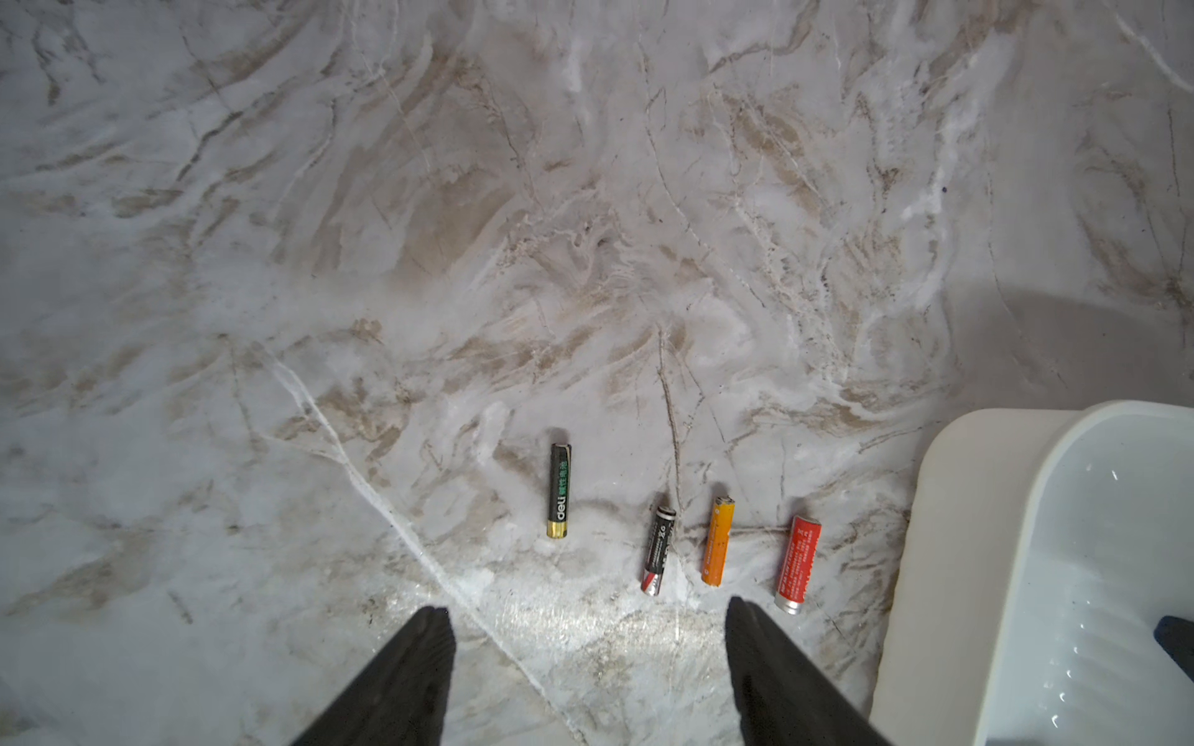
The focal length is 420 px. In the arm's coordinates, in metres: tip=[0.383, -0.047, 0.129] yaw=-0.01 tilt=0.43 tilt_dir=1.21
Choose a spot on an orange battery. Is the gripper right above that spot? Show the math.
Orange battery: at (723, 506)
Where the gripper would land: (554, 483)
Gap right in the picture: about 0.088 m
Gap up in the picture: about -0.015 m
Picture right, in the arm's axes = (cos(yaw), sin(yaw)) = (cos(-0.01), sin(-0.01)) = (1.000, -0.010)
Picture up, in the arm's axes = (-sin(yaw), cos(yaw)) = (0.010, 1.000)
Move = gap right * picture right + gap up * picture up = 0.088 * (1.000, -0.010) + (-0.015) * (0.010, 1.000) = (0.088, -0.016) m
New position = tip + move = (0.383, -0.047) + (0.088, -0.016) = (0.471, -0.063) m
Distance to move = sqrt(0.088^2 + (-0.016)^2) = 0.089 m
Lined up (within 0.02 m)? 0.089 >= 0.02, so no
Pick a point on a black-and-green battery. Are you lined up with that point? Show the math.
Black-and-green battery: at (561, 452)
Where the gripper would land: (554, 483)
Gap right in the picture: about 0.004 m
Gap up in the picture: about 0.014 m
Picture right, in the arm's axes = (cos(yaw), sin(yaw)) = (cos(-0.01), sin(-0.01)) = (1.000, -0.010)
Picture up, in the arm's axes = (-sin(yaw), cos(yaw)) = (0.010, 1.000)
Move = gap right * picture right + gap up * picture up = 0.004 * (1.000, -0.010) + 0.014 * (0.010, 1.000) = (0.004, 0.014) m
New position = tip + move = (0.383, -0.047) + (0.004, 0.014) = (0.387, -0.033) m
Distance to move = sqrt(0.004^2 + 0.014^2) = 0.015 m
Lined up (within 0.02 m)? 0.015 < 0.02, so yes
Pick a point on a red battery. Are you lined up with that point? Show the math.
Red battery: at (806, 529)
Where the gripper would land: (554, 483)
Gap right in the picture: about 0.134 m
Gap up in the picture: about -0.029 m
Picture right, in the arm's axes = (cos(yaw), sin(yaw)) = (cos(-0.01), sin(-0.01)) = (1.000, -0.010)
Picture up, in the arm's axes = (-sin(yaw), cos(yaw)) = (0.010, 1.000)
Move = gap right * picture right + gap up * picture up = 0.134 * (1.000, -0.010) + (-0.029) * (0.010, 1.000) = (0.134, -0.030) m
New position = tip + move = (0.383, -0.047) + (0.134, -0.030) = (0.517, -0.077) m
Distance to move = sqrt(0.134^2 + (-0.030)^2) = 0.137 m
Lined up (within 0.02 m)? 0.137 >= 0.02, so no
